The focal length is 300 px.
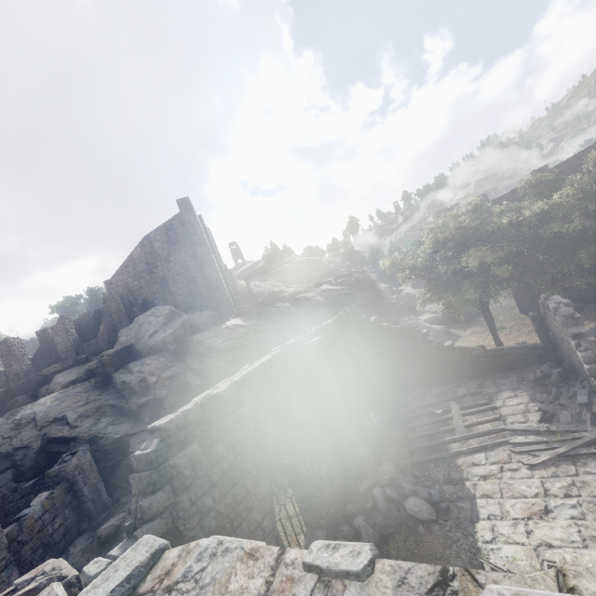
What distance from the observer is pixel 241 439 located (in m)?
8.43

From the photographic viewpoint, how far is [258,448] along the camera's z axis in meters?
8.79

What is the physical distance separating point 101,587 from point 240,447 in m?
6.23

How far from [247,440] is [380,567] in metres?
7.75

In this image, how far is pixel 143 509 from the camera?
6.03 m

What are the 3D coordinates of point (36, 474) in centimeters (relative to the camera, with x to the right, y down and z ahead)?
(-1537, 1038, 1753)

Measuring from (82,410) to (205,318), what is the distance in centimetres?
990

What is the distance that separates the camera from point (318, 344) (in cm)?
1253

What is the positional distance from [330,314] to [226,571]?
2554 cm

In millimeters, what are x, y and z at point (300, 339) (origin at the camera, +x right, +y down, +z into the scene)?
(98, 1746, 12555)

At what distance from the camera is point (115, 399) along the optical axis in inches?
799

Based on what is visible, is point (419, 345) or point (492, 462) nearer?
point (492, 462)

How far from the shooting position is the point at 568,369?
14.3 metres

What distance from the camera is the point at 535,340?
2225 cm

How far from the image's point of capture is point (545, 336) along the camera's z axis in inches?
639

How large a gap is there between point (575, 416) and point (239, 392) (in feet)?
41.1

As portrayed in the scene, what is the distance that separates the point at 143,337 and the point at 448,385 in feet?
72.6

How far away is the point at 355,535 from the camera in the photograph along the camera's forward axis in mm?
9945

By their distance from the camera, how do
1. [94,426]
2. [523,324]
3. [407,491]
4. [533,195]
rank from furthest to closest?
[523,324]
[533,195]
[94,426]
[407,491]

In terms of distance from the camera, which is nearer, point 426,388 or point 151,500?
point 151,500

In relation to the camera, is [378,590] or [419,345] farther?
[419,345]

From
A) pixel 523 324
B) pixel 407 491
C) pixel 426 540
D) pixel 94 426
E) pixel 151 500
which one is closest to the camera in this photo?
pixel 151 500

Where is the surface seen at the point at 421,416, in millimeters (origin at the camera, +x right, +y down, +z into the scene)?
(6327, 6089, 15281)
